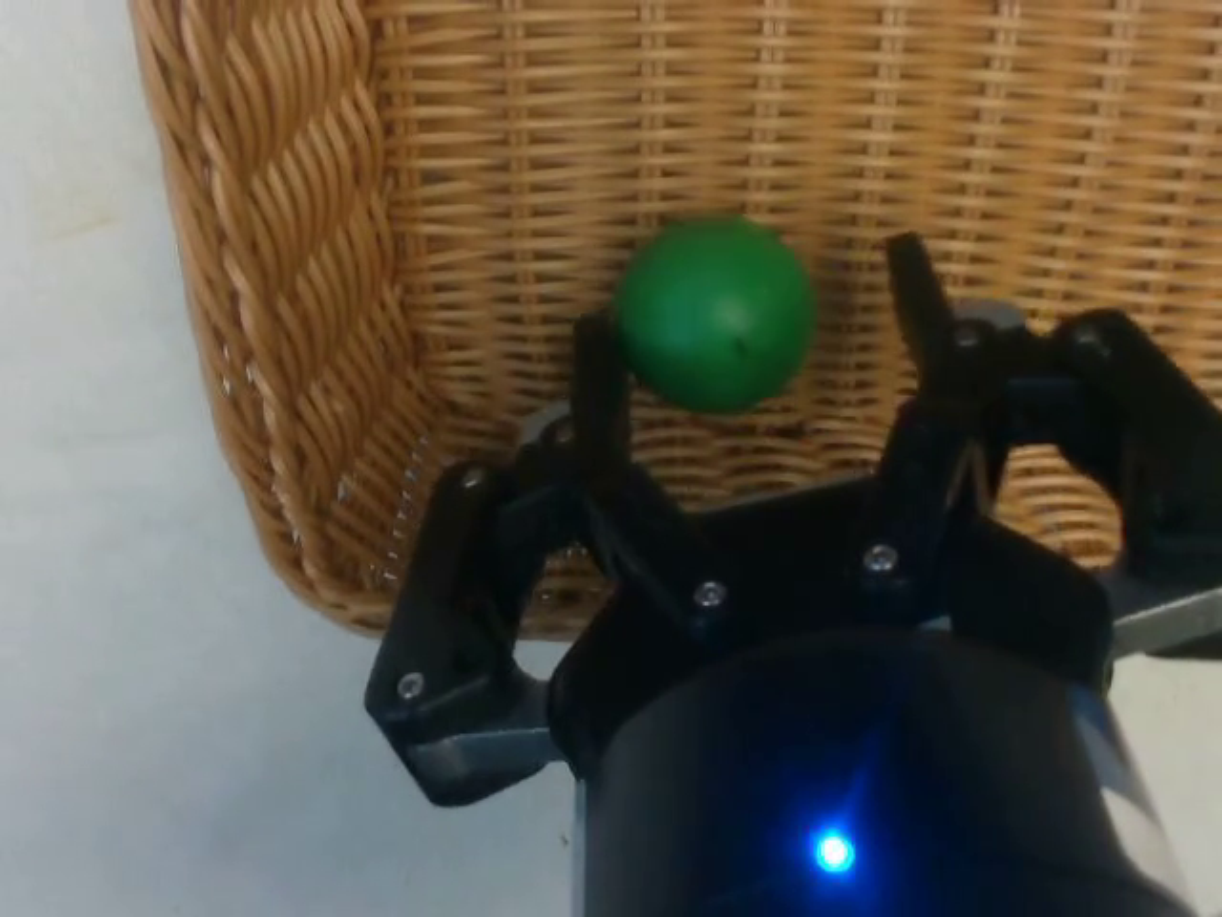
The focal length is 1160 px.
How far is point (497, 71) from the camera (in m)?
0.249
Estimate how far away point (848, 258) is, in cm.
27.1
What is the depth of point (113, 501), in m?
0.321
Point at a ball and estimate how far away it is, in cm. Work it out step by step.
Pixel: (715, 300)
Endpoints: (617, 314), (814, 314)
Size in the image = 814 - 617 = 197 px
Physical size ≈ 4.0 cm
Depth = focal length * physical size / size in the image = 1160 * 4.0 / 197 = 23.6 cm
